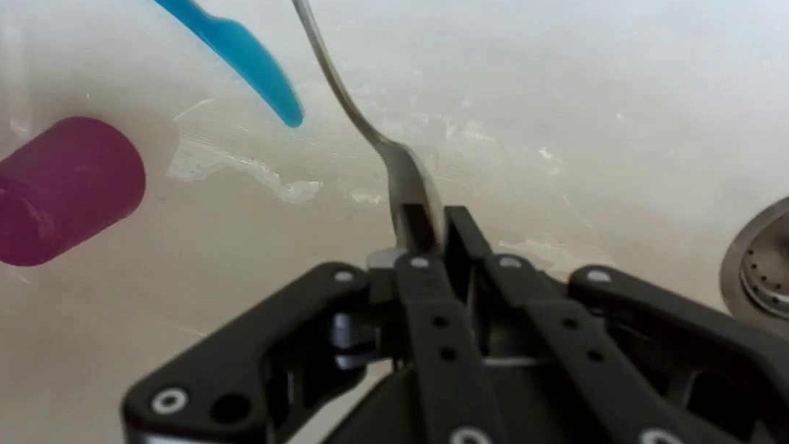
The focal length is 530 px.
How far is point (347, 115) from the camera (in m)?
0.34
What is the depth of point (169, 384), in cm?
8.7
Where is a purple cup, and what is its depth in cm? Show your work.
Position in the image: (62, 188)
Edges: (25, 144), (82, 241)
Span in the image = √((82 − 25)² + (241 − 144)²) = 113 px
True span ≈ 6.5 cm
Distance from the camera = focal length × true span ÷ span in the image = 530 × 6.5 ÷ 113 = 30.5 cm
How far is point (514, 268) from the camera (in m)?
0.12
